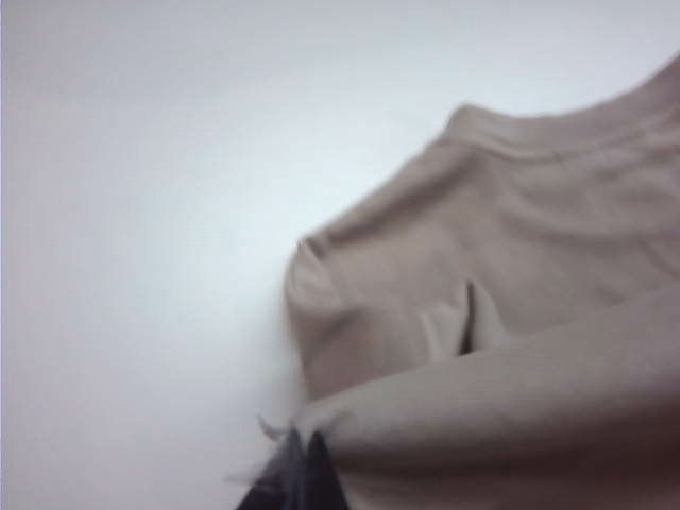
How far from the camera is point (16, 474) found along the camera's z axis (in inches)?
7.36

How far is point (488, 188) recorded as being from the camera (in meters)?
0.25

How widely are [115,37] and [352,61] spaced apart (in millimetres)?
129

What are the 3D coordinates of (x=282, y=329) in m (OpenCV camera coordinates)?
(-0.030, 0.033, 0.218)

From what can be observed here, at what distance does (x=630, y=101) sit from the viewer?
27.8 centimetres

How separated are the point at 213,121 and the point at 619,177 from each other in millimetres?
219

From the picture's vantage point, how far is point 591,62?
0.29 m

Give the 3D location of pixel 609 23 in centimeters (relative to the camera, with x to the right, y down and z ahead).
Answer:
(16.2, -14.5, 30.1)

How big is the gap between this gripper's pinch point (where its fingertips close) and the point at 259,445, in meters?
0.12

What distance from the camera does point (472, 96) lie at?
27.1cm

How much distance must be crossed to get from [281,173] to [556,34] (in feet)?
0.62

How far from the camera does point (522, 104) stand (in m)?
0.27

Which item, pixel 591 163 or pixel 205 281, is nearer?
pixel 205 281

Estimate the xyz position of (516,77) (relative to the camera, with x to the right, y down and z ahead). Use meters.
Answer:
(0.096, -0.103, 0.279)

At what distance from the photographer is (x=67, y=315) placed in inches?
8.27

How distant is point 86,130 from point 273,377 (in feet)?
0.51

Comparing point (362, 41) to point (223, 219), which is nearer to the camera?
point (223, 219)

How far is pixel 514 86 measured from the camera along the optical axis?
276 mm

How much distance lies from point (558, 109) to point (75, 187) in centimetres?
25.7

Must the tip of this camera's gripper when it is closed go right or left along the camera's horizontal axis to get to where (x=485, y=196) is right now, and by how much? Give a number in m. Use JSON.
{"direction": "right", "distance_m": 0.080}

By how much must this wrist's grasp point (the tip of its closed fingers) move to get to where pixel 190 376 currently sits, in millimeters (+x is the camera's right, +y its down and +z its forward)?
(-58, 13, 112)

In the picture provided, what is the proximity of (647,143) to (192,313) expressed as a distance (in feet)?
0.84

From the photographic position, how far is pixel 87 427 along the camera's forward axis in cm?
19.6

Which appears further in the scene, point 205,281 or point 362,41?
point 362,41

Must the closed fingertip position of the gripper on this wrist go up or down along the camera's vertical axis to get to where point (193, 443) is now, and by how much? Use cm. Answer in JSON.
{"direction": "down", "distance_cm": 3.8}
